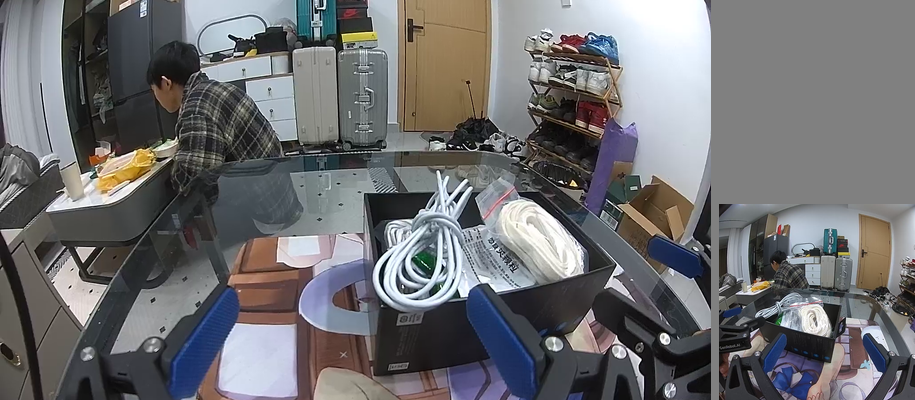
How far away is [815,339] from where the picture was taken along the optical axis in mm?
135

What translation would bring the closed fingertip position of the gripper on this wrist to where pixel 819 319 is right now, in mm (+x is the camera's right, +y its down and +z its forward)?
(-8, -13, 47)

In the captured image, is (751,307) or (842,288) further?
(842,288)

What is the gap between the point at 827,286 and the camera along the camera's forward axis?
78.73 inches

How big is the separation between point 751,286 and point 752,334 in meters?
1.290

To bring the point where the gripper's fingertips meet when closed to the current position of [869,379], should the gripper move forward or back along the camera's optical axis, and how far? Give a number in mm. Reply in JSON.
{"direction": "back", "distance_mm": 20}

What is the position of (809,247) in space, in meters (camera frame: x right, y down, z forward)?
(-0.223, -1.395, 2.062)

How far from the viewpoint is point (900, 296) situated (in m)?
1.185

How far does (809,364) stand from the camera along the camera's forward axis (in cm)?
15.2

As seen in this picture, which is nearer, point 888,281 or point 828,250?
point 828,250

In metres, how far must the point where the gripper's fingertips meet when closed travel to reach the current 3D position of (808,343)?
0.039

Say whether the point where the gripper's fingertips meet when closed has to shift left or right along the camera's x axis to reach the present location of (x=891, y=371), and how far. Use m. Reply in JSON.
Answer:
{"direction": "right", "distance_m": 0.038}

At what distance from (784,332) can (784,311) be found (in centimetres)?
6.7

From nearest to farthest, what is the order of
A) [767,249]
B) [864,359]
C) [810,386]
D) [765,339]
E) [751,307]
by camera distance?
[810,386]
[864,359]
[765,339]
[751,307]
[767,249]

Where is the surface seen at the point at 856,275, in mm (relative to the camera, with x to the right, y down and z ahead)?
(1011, -713, 2169)

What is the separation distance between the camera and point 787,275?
882 mm

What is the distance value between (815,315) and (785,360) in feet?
0.390

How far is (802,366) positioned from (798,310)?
0.118 metres

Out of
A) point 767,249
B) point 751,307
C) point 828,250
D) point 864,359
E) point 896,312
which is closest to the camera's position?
point 864,359

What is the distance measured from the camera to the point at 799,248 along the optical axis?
2.121 meters

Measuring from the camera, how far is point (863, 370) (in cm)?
12.7

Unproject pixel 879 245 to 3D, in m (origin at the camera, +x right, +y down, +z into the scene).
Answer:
(1.563, -1.517, 1.649)

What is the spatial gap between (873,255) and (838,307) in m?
2.433

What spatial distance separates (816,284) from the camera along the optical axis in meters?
2.059

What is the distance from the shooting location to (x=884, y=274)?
6.308 ft

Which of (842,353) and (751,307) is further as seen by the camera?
(751,307)
